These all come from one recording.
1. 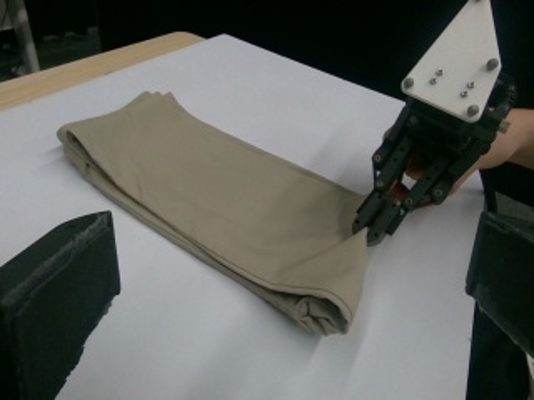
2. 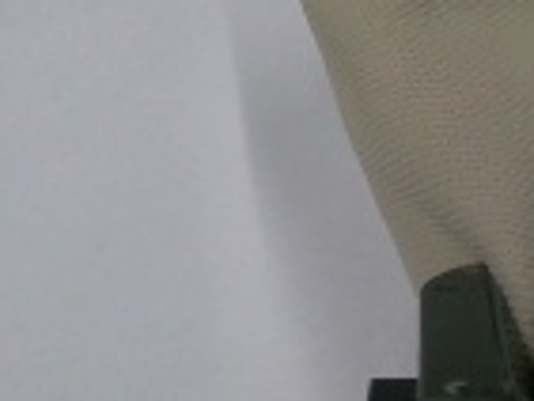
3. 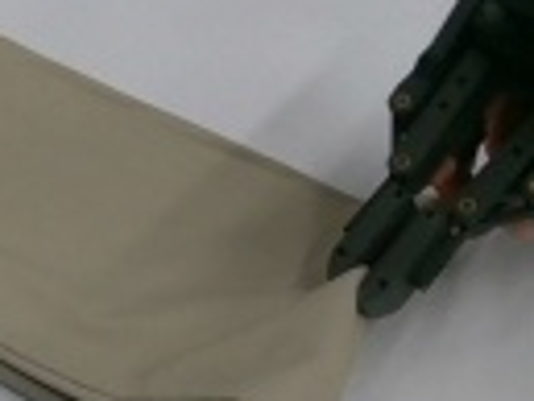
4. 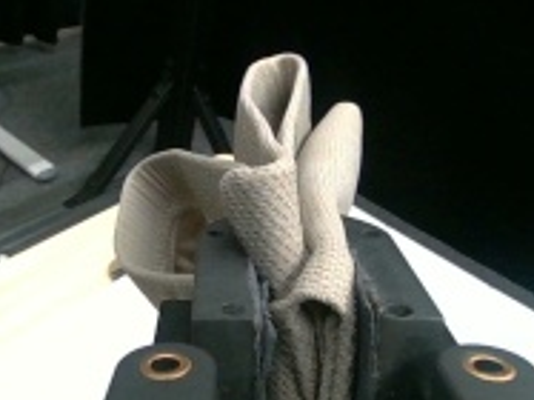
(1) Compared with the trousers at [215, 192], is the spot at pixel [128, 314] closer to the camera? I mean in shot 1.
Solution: yes
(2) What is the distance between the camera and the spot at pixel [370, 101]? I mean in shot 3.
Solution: It's 472 millimetres away.
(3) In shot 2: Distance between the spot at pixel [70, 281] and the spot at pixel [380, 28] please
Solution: 75 millimetres or so.
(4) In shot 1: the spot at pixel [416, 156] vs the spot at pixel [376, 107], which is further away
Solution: I'd go with the spot at pixel [376, 107].
